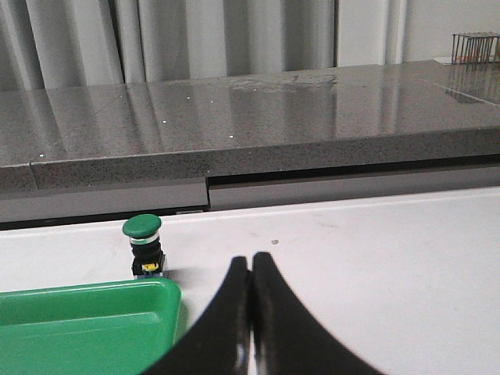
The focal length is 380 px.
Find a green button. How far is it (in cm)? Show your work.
Position in the image: (143, 226)
Opposite edges: (123, 226), (160, 226)
Size in pixels = 160 - 123 = 37 px
True size: about 3.7 cm
Depth = focal length * true size / size in pixels = 380 * 3.7 / 37 = 38.0 cm
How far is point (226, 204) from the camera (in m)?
0.567
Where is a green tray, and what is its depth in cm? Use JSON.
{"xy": [106, 328], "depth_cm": 36.7}
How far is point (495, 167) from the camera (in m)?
0.563
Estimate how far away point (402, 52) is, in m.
1.125
